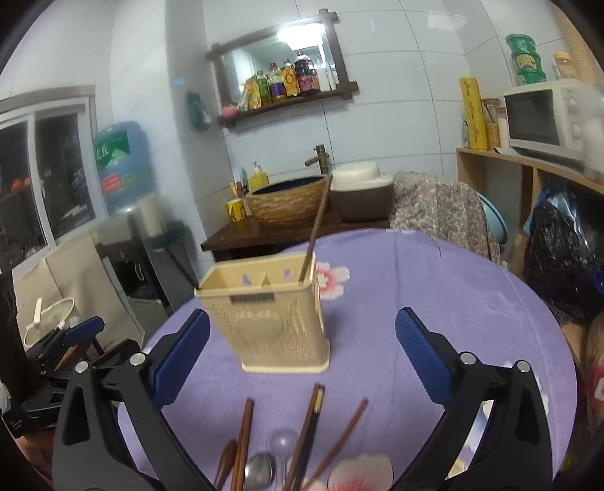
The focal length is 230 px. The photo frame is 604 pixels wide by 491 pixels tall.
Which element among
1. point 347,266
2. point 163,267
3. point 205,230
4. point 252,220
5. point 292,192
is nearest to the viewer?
point 347,266

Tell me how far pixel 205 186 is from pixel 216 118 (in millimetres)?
448

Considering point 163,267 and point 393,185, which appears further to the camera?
point 163,267

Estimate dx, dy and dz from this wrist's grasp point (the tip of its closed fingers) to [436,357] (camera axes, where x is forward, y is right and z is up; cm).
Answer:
(-6.2, 4.8, -0.5)

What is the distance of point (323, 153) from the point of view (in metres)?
1.08

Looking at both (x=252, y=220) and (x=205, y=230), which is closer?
(x=205, y=230)

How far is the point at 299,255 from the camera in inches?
11.46

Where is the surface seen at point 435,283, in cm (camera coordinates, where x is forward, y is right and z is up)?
(39.2, 25.7, -7.7)

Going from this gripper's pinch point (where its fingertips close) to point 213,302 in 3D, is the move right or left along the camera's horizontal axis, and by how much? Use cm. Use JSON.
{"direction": "left", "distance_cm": 10.5}

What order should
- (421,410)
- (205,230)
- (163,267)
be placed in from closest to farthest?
(421,410)
(163,267)
(205,230)

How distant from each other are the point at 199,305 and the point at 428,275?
1.682 ft

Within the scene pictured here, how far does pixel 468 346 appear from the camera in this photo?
0.25 meters

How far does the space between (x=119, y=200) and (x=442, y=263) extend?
1200 millimetres

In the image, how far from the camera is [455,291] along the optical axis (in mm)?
356

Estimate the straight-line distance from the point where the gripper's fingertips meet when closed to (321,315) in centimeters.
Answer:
16.8

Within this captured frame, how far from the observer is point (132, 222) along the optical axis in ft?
2.49

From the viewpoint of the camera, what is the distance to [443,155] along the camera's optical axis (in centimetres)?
102.2

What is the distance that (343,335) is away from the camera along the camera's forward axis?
345mm

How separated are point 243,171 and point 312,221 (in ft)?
2.06

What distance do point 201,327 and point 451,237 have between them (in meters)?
0.87

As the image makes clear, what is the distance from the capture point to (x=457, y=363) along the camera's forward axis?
6.1cm

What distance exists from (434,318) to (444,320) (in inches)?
0.74

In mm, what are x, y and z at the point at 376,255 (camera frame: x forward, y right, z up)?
(533, 175, -28)

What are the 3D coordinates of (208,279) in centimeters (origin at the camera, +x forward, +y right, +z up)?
(28.6, -12.4, -4.7)

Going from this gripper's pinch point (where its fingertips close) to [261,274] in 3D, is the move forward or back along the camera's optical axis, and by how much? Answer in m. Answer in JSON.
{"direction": "forward", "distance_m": 0.177}

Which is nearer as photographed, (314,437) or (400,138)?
(314,437)

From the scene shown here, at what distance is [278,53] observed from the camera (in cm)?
96.0
